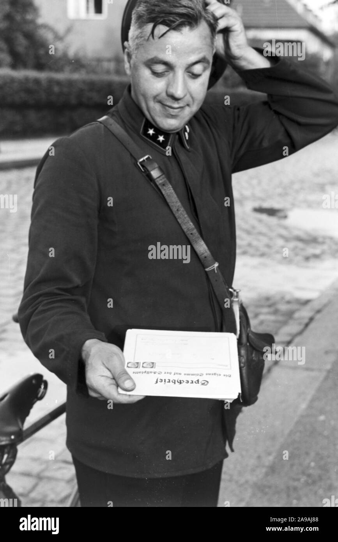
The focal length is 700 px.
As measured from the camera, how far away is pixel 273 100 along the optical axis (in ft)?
7.22

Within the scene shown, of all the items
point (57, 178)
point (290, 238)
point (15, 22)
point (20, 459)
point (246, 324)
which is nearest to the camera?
point (57, 178)

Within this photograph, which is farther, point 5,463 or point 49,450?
point 49,450

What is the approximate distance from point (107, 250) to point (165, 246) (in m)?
0.15

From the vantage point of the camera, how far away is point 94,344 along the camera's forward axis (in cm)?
155

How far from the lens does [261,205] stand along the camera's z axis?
11352mm

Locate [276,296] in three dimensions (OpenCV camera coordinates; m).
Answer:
(1.00, 0.24, 6.56)

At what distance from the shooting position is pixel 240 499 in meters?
3.30

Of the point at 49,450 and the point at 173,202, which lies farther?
the point at 49,450

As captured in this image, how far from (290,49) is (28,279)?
136cm

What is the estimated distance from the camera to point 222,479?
3.50m

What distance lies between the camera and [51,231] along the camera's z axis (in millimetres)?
1670

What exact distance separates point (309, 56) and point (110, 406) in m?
33.9

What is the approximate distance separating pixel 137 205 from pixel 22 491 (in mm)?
2119

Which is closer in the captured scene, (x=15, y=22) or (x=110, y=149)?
(x=110, y=149)

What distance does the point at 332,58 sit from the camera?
43000 millimetres

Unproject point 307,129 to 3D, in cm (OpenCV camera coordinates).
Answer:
(44, -45, 224)

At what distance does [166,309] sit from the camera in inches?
73.7

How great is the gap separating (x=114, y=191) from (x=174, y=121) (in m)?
0.26

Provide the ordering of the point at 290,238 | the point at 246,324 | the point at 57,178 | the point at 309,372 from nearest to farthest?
the point at 57,178, the point at 246,324, the point at 309,372, the point at 290,238

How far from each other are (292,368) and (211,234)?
303cm

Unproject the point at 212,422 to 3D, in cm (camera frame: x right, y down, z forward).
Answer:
(12, 43, 199)

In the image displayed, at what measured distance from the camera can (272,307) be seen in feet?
20.5
